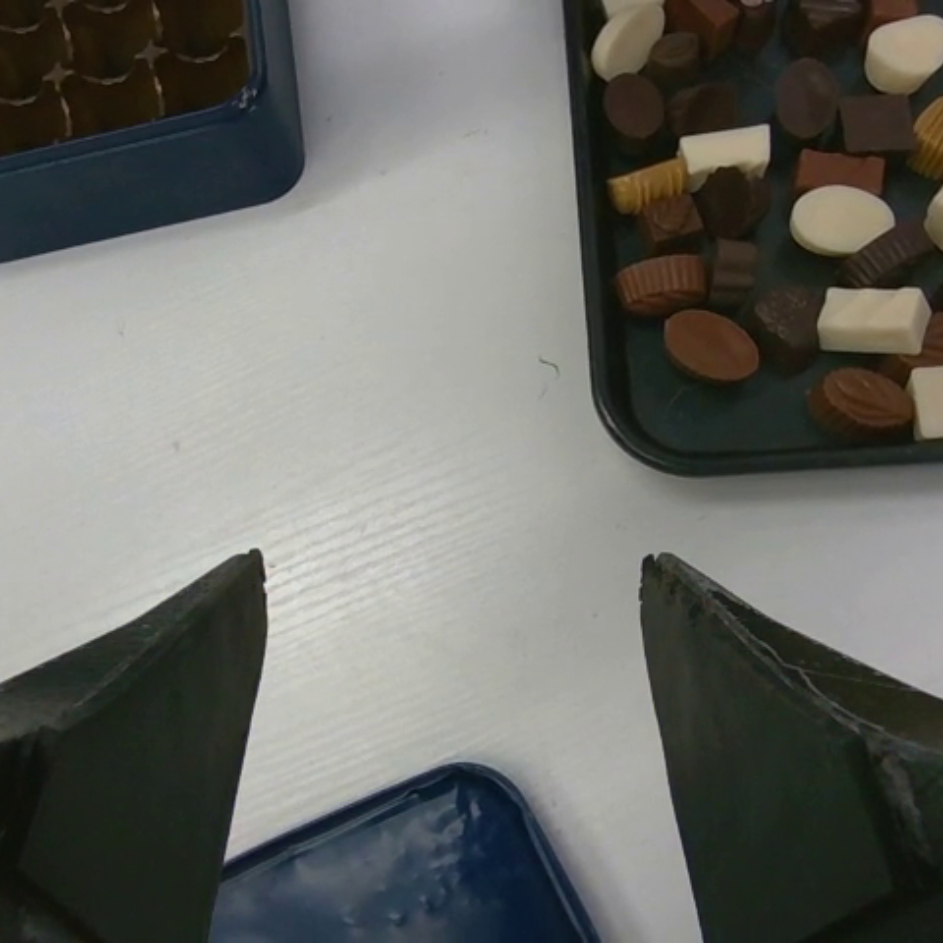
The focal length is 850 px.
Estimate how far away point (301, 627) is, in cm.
32.6
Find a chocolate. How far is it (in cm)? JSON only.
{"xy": [810, 219], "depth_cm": 33.1}
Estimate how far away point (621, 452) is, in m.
0.331
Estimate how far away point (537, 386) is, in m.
0.345
